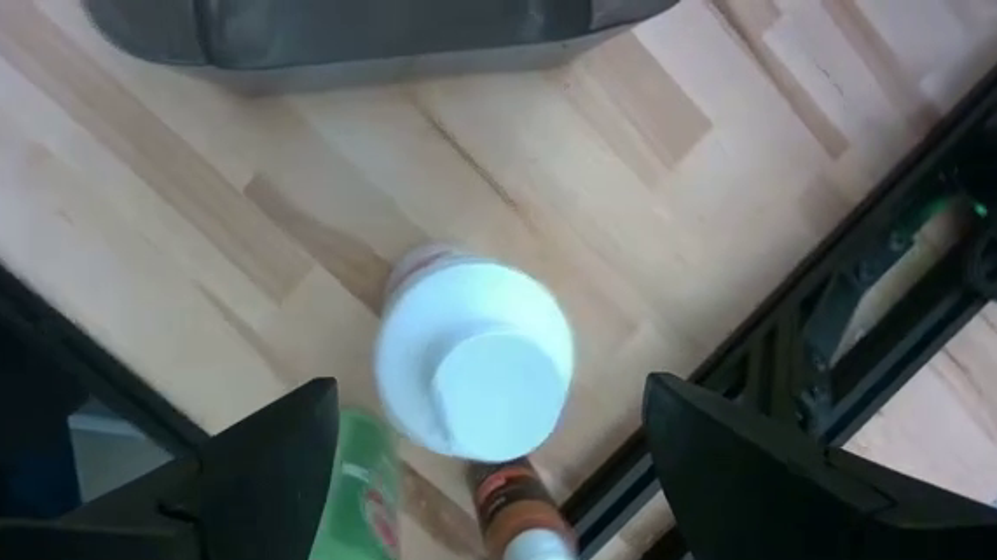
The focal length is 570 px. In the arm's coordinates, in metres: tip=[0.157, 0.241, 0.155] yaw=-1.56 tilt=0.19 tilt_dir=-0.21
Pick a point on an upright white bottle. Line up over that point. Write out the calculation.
Upright white bottle: at (474, 360)
Spot straight below the gripper: (504, 405)
Offset right in the image ≈ -0.006 m
Offset up in the image ≈ 0.009 m
Image right, in the arm's axes = (cos(yaw), sin(yaw)) = (cos(-1.56), sin(-1.56)) = (0.011, -1.000)
Image up, in the arm's axes = (-sin(yaw), cos(yaw)) = (1.000, 0.011)
Move = offset right · image right + offset up · image up = -0.006 · (0.011, -1.000) + 0.009 · (1.000, 0.011) = (0.009, 0.006) m
New position = tip + move = (0.157, 0.241) + (0.009, 0.006) = (0.166, 0.247) m
Distance to move = √(0.009² + 0.006²) = 0.011 m
Lined up to begin with (within 0.02 m)? 0.011 < 0.02, so yes
